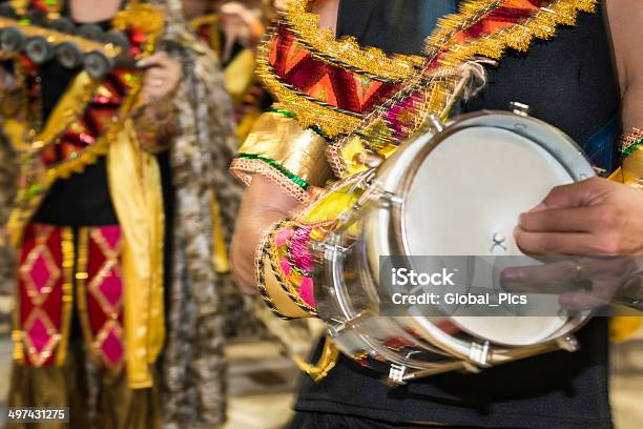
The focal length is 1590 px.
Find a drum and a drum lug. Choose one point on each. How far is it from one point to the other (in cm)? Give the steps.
Drum: pixel (450, 222), depth ~ 175.5 cm
Drum lug: pixel (346, 324), depth ~ 181.9 cm
Offset across the image ~ 16.3 cm
Depth offset = 181.9 - 175.5 = 6.4 cm
Total distance = sqrt(offset across the image**2 + depth offset**2) = sqrt(16.3**2 + 6.4**2) = 17.5 cm
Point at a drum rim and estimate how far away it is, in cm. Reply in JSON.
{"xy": [490, 123], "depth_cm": 175.5}
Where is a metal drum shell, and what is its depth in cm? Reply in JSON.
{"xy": [397, 246], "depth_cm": 170.1}
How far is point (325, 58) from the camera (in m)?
2.026
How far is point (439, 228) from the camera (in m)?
1.742
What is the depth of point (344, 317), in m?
1.811
